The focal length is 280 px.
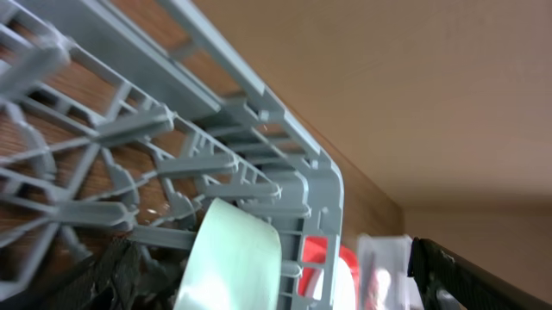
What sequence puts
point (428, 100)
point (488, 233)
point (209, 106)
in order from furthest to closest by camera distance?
point (488, 233) → point (428, 100) → point (209, 106)

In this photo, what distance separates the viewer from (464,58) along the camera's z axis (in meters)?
0.310

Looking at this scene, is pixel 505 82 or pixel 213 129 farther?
pixel 505 82

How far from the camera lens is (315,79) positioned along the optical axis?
0.377 meters

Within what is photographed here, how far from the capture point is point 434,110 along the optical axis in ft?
1.350

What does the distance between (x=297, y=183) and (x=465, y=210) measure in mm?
843

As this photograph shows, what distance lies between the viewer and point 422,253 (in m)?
0.089

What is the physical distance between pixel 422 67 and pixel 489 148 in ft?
0.934

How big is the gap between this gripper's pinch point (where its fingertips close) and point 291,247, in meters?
0.216

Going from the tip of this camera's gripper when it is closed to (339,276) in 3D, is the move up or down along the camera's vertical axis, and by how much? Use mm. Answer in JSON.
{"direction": "down", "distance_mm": 186}

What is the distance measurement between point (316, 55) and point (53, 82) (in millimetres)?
259

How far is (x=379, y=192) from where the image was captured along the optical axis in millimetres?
798

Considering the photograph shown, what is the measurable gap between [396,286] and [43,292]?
1.964 feet

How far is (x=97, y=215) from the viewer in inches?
6.28

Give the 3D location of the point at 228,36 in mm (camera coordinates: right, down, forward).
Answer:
(-56, -139, 325)

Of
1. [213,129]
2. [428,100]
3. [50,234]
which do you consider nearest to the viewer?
[50,234]

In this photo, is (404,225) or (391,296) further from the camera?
(404,225)

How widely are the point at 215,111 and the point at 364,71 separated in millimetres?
213

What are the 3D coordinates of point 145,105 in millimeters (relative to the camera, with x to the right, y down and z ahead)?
(-101, -38, 213)

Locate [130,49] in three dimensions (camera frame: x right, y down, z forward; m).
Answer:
(-0.093, -0.068, 0.177)

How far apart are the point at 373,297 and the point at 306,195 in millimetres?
421

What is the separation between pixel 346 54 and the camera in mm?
327

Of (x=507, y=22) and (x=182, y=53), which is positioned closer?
(x=182, y=53)

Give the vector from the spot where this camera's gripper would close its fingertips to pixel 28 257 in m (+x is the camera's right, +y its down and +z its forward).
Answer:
(-0.136, 0.022, 0.057)

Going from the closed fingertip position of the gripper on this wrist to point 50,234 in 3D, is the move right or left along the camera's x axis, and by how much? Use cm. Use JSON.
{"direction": "left", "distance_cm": 13.1}

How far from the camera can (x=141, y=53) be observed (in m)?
0.179

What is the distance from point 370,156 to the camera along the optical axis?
0.596 meters
